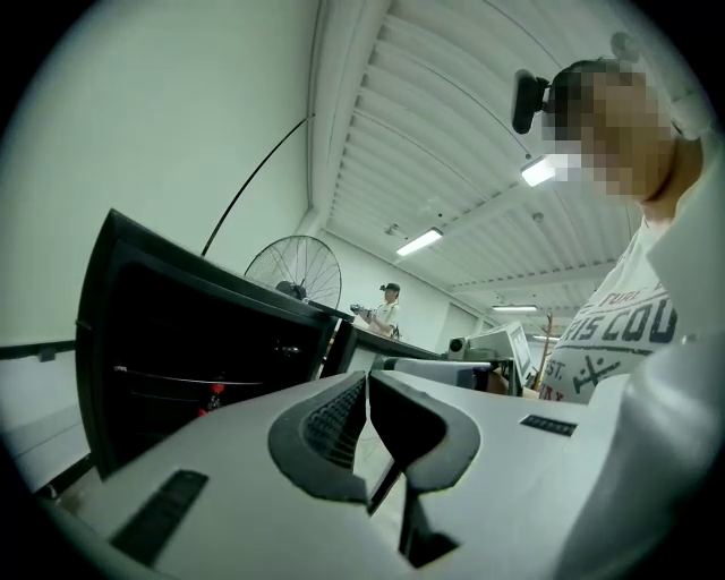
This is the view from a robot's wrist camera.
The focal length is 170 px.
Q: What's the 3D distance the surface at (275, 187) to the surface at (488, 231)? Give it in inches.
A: Roughly 114.5 inches in a straight line.
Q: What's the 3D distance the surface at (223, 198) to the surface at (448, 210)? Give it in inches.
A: Roughly 103.1 inches in a straight line.
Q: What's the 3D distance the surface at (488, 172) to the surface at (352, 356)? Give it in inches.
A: Roughly 87.9 inches in a straight line.
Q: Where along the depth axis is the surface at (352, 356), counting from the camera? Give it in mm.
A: Approximately 323 millimetres.
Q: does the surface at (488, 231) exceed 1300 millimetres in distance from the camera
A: yes
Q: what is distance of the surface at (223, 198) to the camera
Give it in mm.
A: It's roughly 874 millimetres from the lens.
